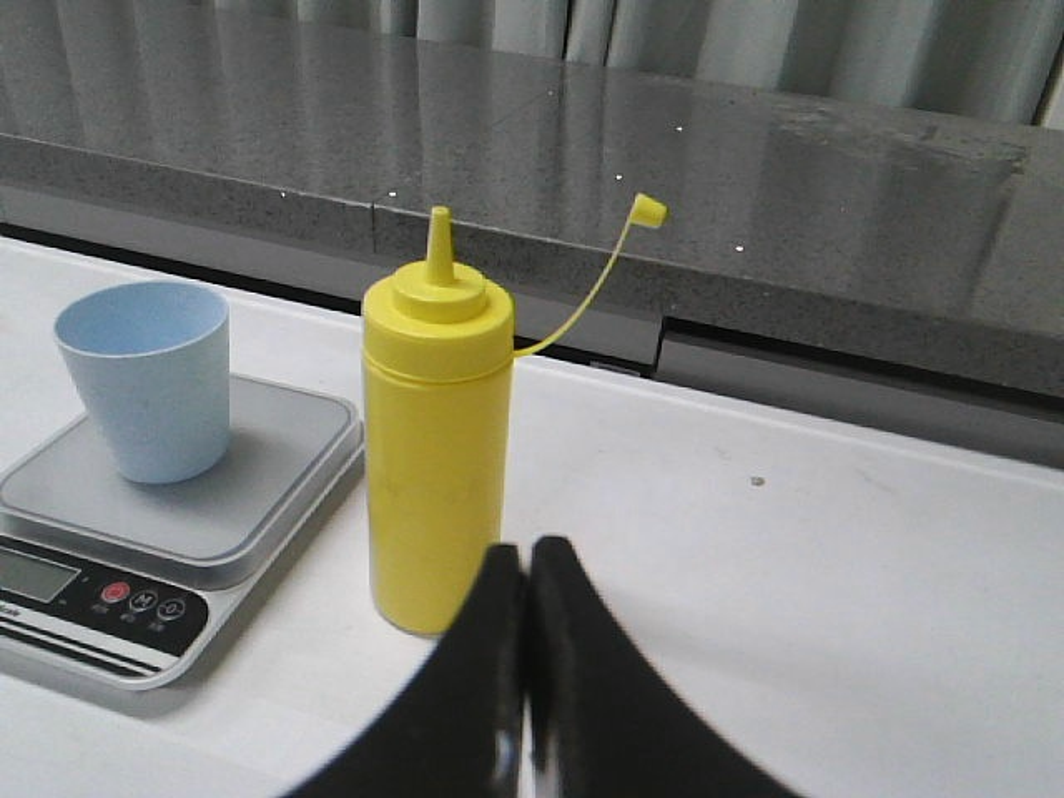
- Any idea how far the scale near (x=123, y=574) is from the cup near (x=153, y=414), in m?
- around 0.074 metres
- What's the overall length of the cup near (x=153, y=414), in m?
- around 0.101 metres
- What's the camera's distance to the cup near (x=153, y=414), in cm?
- around 38.4 centimetres
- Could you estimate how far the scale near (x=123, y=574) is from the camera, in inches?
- around 15.0 inches
